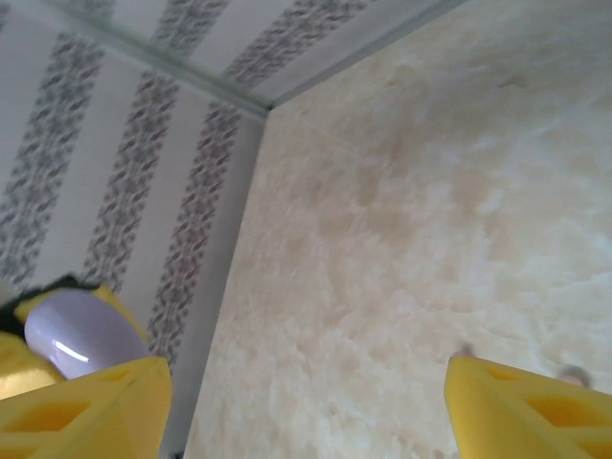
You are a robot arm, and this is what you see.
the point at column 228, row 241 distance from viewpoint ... 78.8cm.
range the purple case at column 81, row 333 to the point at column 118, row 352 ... 1.3cm.
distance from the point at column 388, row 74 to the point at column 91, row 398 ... 47.3cm.
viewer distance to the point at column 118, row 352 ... 12.1cm.
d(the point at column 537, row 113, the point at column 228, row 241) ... 61.5cm.
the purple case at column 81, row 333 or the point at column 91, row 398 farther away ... The purple case at column 81, row 333.
